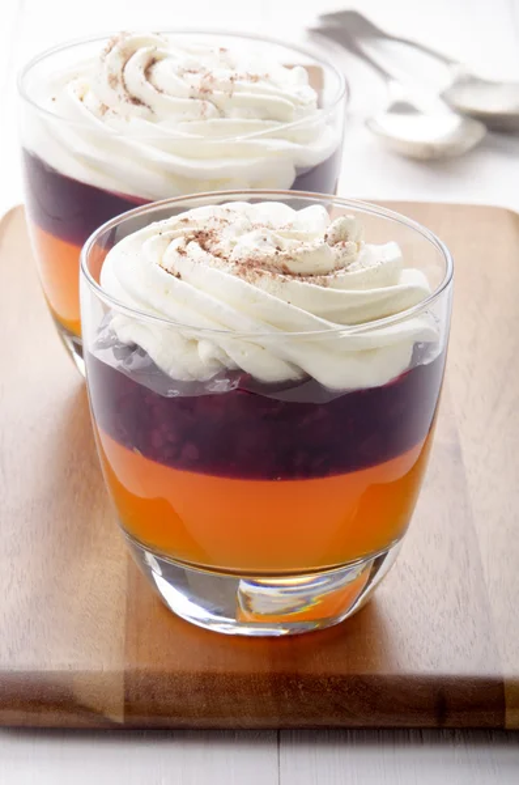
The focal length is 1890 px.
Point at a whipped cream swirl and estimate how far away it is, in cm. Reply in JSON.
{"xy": [266, 296], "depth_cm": 39.7}
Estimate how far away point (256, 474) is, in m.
0.405
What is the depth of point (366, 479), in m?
0.416
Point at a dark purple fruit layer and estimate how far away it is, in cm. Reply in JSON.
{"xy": [262, 420], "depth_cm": 39.7}
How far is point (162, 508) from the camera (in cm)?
42.4
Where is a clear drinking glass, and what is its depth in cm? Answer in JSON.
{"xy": [262, 446], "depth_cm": 40.0}
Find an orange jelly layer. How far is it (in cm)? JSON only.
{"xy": [263, 510], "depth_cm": 41.1}
